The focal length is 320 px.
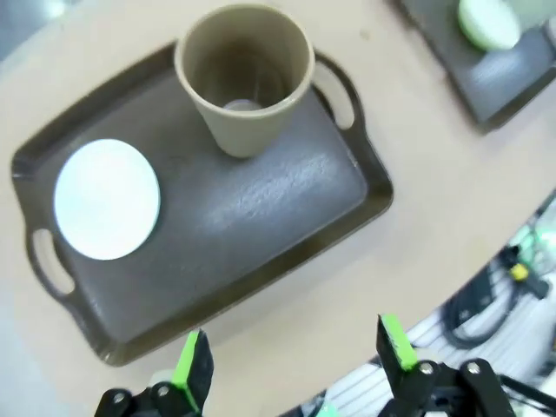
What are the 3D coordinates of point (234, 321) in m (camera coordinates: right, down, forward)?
(-0.044, 0.120, 0.340)

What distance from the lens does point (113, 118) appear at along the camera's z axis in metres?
0.31

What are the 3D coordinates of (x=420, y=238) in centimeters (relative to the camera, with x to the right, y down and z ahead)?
(20.2, 3.2, 39.9)

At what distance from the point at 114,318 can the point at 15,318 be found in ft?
0.45

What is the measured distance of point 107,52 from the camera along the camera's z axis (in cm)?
30.6

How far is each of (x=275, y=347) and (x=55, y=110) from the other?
380 millimetres

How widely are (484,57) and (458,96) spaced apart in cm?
8.7

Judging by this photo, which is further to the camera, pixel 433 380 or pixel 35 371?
pixel 35 371

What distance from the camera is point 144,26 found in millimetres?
316

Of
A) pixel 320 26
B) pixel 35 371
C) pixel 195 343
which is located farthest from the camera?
pixel 320 26

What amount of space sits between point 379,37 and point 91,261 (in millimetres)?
470

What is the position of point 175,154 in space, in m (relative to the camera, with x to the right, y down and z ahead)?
(-0.106, -0.066, 0.325)

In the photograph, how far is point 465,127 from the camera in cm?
41.5

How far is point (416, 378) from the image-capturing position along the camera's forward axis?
8.6cm

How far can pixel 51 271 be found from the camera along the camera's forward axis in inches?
11.32

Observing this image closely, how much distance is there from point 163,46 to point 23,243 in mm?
283

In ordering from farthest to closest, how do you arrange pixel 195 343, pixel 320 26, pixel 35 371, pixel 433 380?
pixel 320 26
pixel 35 371
pixel 195 343
pixel 433 380

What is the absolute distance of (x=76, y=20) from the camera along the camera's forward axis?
0.968 feet

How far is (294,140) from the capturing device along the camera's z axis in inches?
14.01

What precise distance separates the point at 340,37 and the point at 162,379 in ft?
1.40

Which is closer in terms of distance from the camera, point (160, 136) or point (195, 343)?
point (195, 343)

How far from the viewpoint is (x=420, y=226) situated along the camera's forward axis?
39.9 cm

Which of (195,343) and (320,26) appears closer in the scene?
(195,343)
